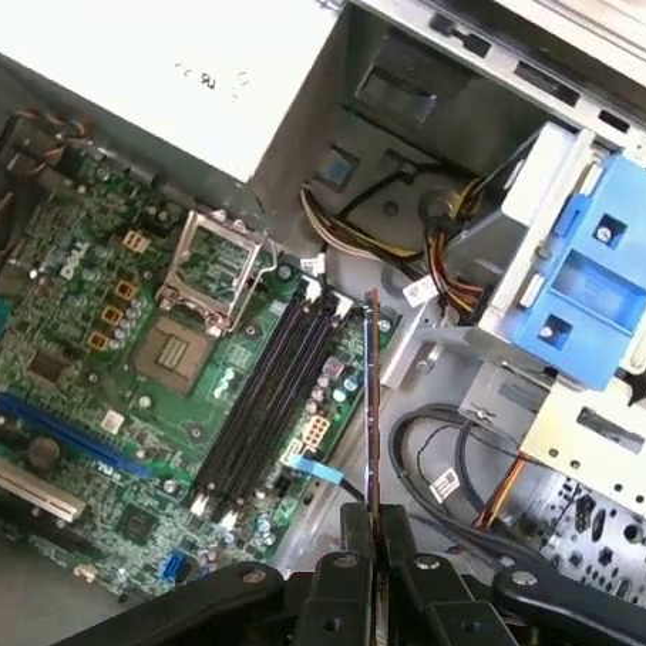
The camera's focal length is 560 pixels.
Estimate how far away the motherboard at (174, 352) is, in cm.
36.6
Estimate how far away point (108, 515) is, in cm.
36.6
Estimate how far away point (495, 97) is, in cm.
22.9
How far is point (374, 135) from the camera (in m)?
0.372
